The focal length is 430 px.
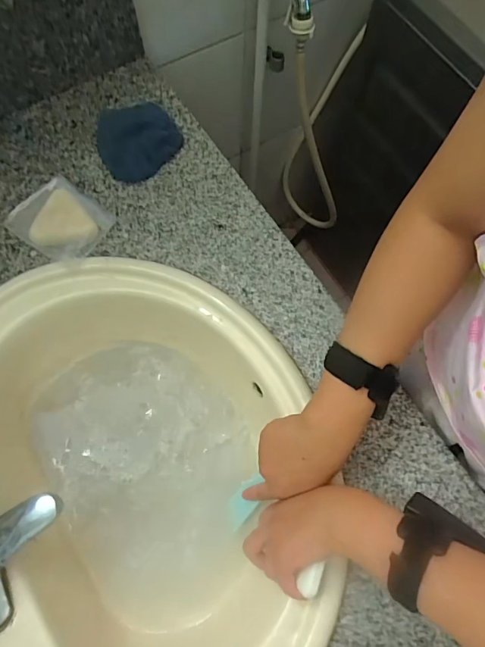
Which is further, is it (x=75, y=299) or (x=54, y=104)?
(x=54, y=104)

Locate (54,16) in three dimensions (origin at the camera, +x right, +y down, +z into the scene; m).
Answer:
(-0.238, -0.390, 0.547)

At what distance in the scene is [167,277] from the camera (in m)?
0.538

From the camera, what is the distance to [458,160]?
275 mm

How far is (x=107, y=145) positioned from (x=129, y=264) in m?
0.191

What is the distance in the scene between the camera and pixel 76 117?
622mm

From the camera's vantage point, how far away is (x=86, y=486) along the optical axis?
528mm

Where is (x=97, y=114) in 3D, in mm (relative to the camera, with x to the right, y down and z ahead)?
(-208, -300, 618)

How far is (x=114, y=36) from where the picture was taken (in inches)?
23.77

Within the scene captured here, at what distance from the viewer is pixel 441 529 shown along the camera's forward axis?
0.329 meters

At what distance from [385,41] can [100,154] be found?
63.4 cm

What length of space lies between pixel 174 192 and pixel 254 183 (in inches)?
26.45

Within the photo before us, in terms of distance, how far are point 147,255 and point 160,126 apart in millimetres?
184

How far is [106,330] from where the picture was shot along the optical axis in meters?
0.574

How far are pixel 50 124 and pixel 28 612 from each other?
1.980 ft

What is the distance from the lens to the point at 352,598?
1.420ft

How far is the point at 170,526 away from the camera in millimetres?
523

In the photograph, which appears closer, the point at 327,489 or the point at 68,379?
the point at 327,489

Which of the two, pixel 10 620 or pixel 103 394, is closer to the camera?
pixel 10 620

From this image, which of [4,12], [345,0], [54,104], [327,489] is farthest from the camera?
[345,0]

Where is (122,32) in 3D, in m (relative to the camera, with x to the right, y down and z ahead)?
(-0.168, -0.408, 0.604)

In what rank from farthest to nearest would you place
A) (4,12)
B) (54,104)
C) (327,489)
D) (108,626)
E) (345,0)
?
(345,0) → (54,104) → (4,12) → (108,626) → (327,489)

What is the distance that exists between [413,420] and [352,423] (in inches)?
5.89
